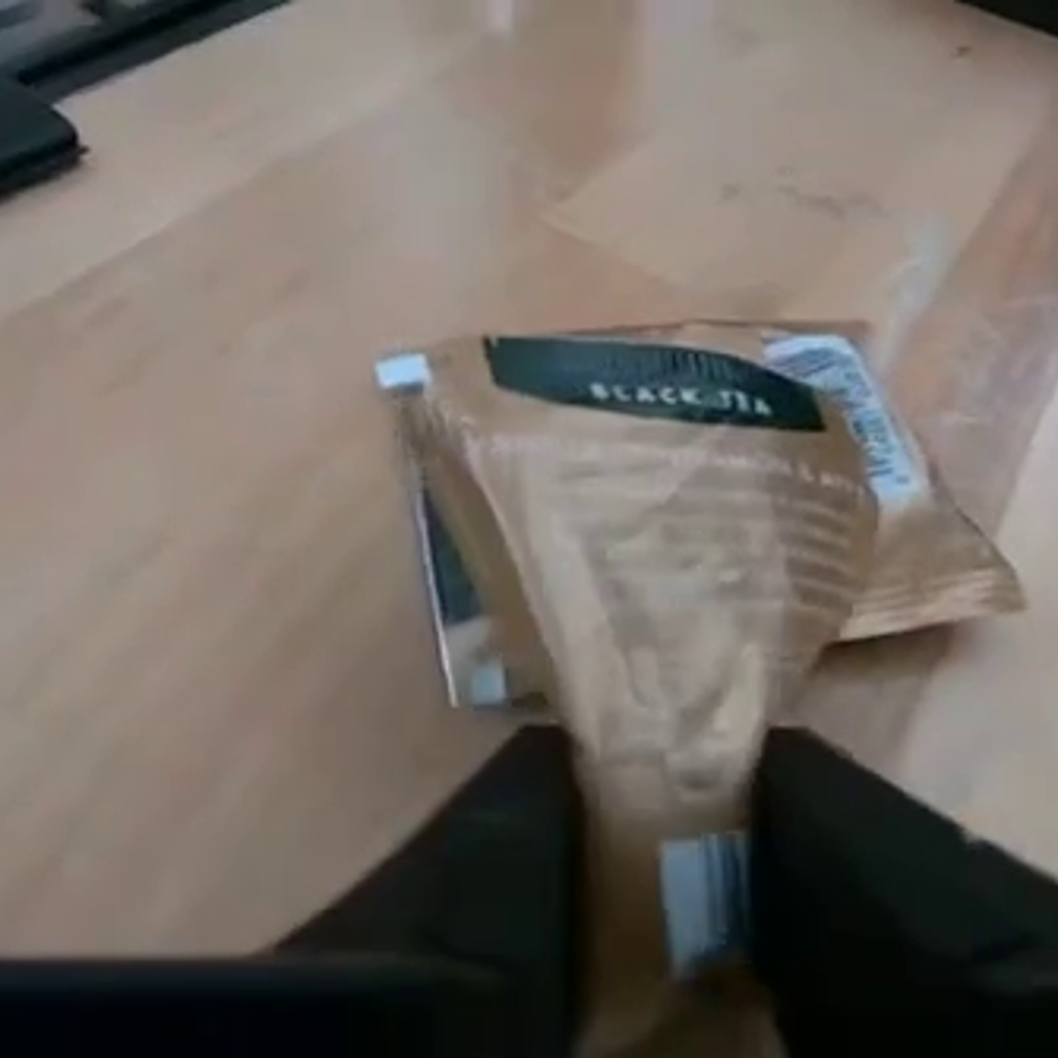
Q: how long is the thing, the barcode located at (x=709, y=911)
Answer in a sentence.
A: Based on the photo, the length of the barcode located at (x=709, y=911) is estimated at 0.011 metres.
